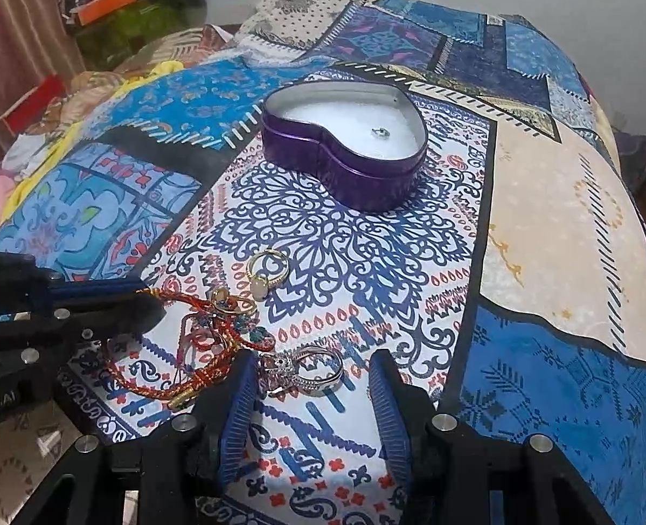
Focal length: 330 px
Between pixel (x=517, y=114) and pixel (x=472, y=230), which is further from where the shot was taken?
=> That's pixel (x=517, y=114).
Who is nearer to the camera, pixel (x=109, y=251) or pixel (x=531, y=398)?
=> Pixel (x=531, y=398), it seems.
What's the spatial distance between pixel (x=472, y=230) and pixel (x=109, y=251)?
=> 8.3 inches
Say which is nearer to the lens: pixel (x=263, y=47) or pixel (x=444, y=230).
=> Pixel (x=444, y=230) is in front.
